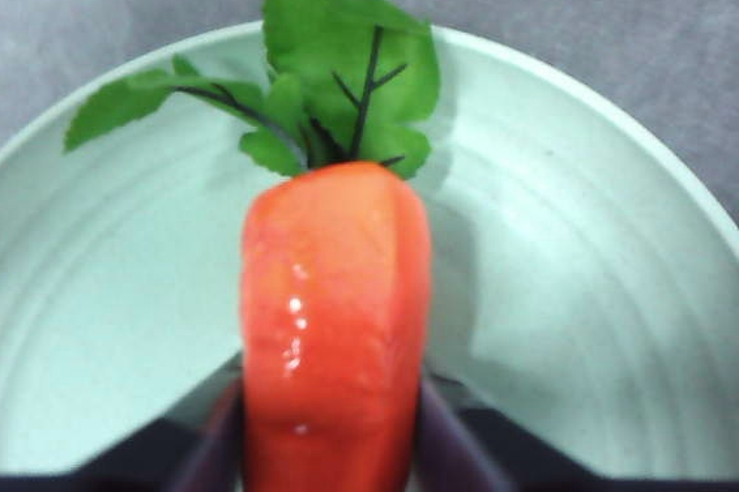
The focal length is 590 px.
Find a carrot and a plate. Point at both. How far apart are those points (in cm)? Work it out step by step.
Carrot: pixel (337, 246), depth ≈ 10.3 cm
Plate: pixel (73, 283), depth ≈ 16.5 cm
Offset across the image ≈ 7.4 cm
Depth offset = 16.5 - 10.3 = 6.2 cm
Distance = sqrt(offset across the image^2 + depth offset^2) = sqrt(7.4^2 + 6.2^2) = 9.7 cm
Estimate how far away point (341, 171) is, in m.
0.109
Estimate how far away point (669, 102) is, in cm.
15.0
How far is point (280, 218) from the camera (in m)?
0.106
